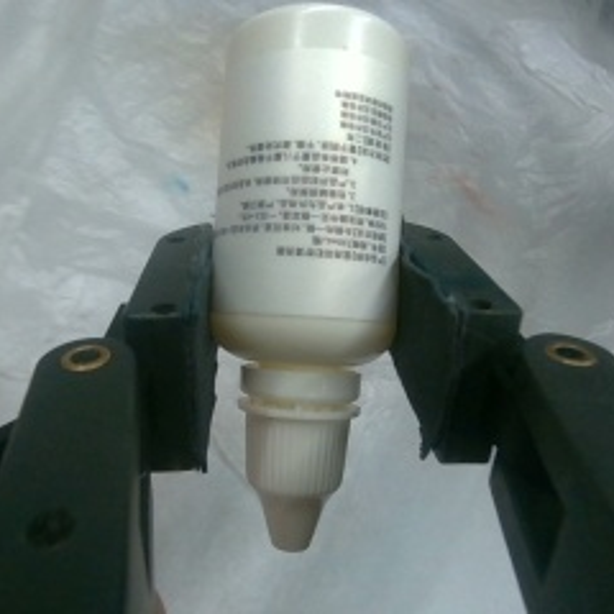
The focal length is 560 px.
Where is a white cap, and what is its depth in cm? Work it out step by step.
Pixel: (300, 405)
Edges: (246, 456), (343, 462)
Size in pixels = √((343 - 246)² + (462 - 456)²) = 97 px
True size ≈ 1.7 cm
Depth = focal length × true size / size in pixels = 560 × 1.7 / 97 = 9.8 cm
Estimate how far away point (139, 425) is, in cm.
6.9
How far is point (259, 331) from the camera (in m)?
0.095
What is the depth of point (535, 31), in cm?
39.5
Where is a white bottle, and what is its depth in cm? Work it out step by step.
Pixel: (313, 121)
Edges: (215, 272), (394, 282)
Size in pixels = √((394 - 215)² + (282 - 272)²) = 179 px
True size ≈ 3.2 cm
Depth = focal length × true size / size in pixels = 560 × 3.2 / 179 = 10.0 cm
